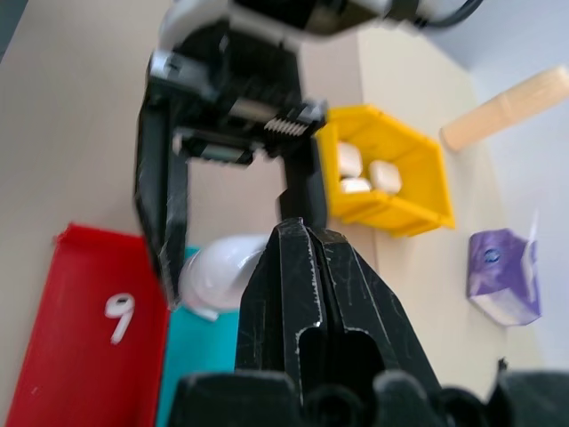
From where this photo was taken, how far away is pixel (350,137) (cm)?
41.6 centimetres

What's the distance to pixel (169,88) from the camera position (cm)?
12.7 centimetres

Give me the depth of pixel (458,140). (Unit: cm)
60.6 centimetres

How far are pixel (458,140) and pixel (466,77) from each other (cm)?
29.7 centimetres

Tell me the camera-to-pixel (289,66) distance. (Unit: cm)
14.9 centimetres

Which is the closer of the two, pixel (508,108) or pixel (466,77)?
Pixel (508,108)

